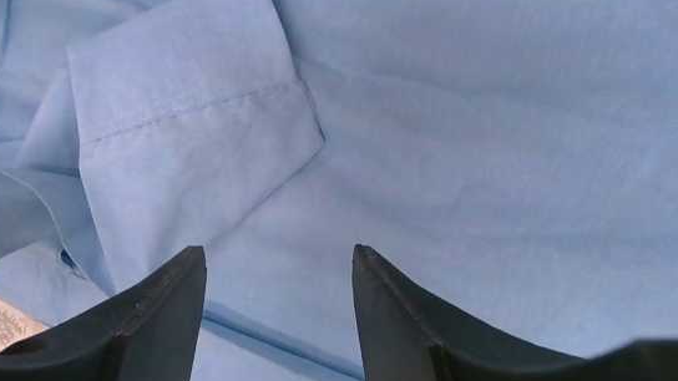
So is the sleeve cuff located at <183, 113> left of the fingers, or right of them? Left for the sleeve cuff located at <183, 113>.
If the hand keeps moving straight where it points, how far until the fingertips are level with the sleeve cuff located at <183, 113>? 9.7 cm forward.
